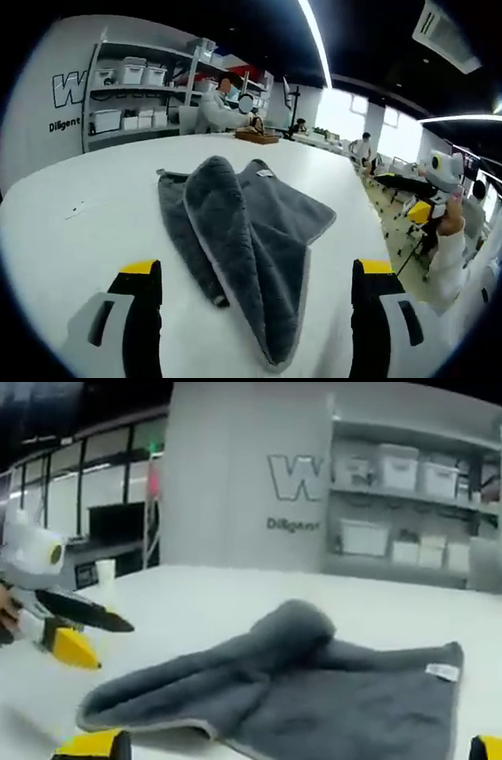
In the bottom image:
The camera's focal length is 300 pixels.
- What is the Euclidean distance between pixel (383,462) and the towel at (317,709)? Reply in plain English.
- 2.08 m
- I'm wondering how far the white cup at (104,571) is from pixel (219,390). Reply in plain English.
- Looks like 2.55 m.
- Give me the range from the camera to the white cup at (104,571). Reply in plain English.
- About 0.91 m from the camera.
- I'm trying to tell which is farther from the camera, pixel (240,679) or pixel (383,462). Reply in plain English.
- That's pixel (383,462).
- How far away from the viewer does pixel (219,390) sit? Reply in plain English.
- The depth is 2.66 m.
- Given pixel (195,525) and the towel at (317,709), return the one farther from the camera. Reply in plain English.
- Pixel (195,525) is further away.
